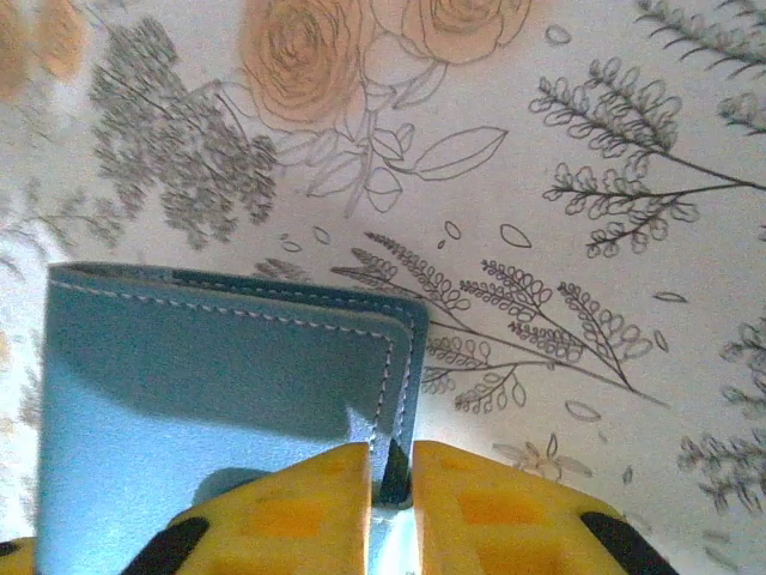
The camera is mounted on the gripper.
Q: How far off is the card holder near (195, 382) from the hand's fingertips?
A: 4cm
